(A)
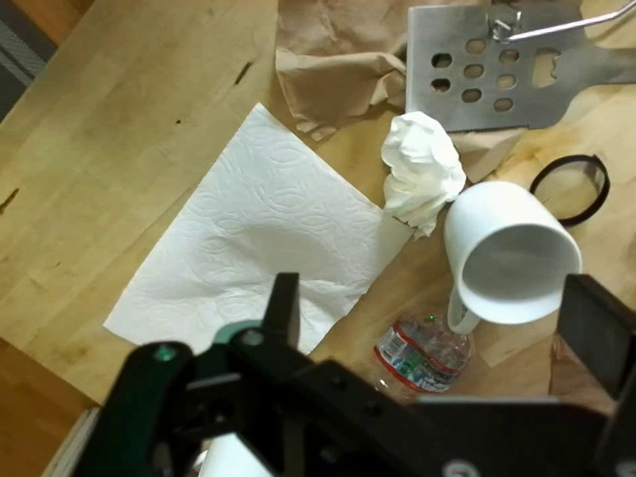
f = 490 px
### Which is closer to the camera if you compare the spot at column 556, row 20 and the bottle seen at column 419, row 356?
The spot at column 556, row 20

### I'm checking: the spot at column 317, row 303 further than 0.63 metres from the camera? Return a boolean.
False

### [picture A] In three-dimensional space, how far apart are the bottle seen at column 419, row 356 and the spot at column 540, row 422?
0.344 metres

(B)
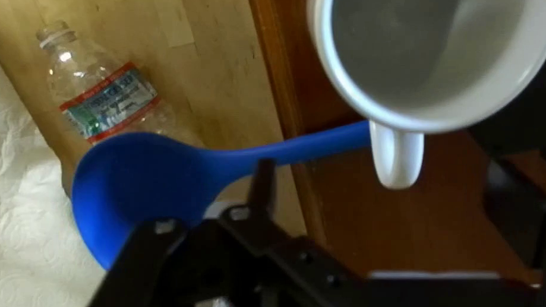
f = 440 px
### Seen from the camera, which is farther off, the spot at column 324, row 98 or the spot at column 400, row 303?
The spot at column 324, row 98

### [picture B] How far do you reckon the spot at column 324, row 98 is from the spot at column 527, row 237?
0.144 metres

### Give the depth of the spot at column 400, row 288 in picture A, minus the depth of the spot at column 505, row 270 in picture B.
0.148 metres

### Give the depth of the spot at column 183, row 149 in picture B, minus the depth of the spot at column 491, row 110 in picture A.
-0.093 metres

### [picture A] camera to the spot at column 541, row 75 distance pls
0.348 metres

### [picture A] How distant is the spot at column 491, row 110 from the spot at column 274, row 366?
0.313 metres

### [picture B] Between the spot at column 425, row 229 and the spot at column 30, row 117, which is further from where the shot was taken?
The spot at column 30, row 117

